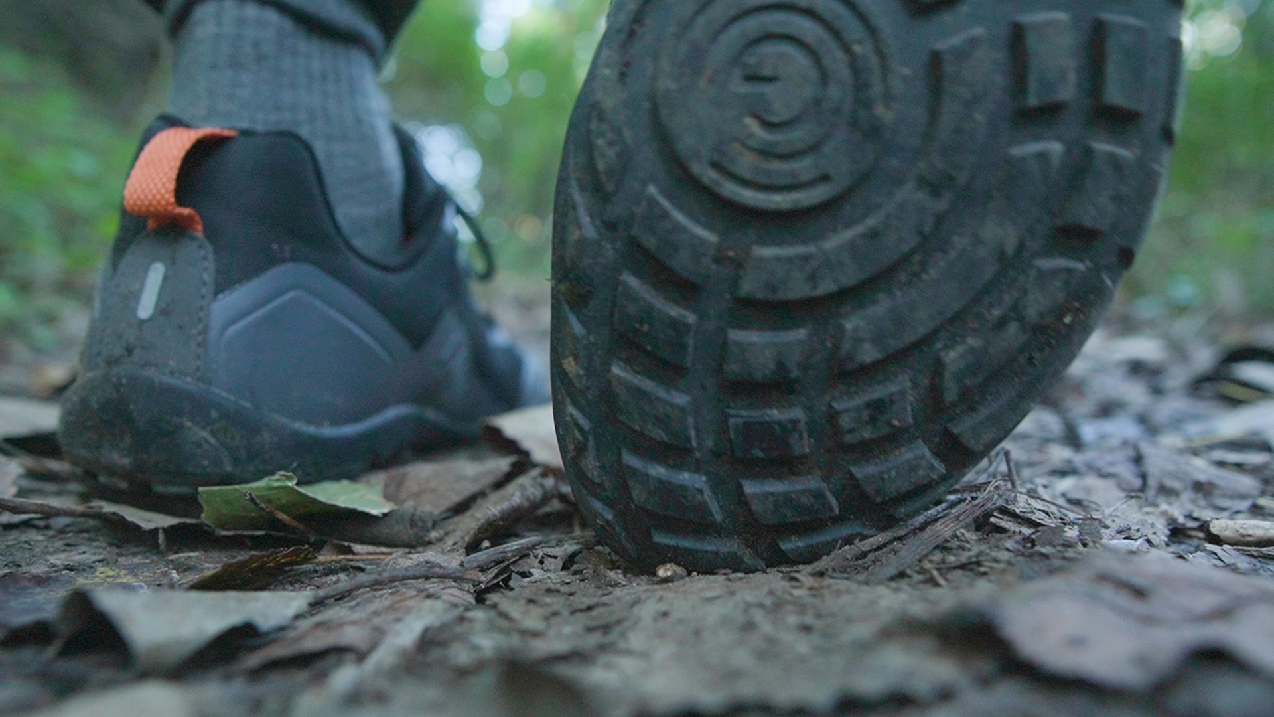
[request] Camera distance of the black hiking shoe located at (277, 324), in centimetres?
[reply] It's about 27.1 centimetres away.
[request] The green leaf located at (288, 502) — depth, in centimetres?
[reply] 24.4 centimetres from the camera.
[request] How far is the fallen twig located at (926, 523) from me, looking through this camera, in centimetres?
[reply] Close to 21.8 centimetres.
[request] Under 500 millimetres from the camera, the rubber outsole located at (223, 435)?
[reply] yes
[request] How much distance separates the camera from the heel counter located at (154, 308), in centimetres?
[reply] 25.7 centimetres or so.
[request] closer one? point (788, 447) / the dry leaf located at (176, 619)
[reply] The dry leaf located at (176, 619) is nearer the lens.
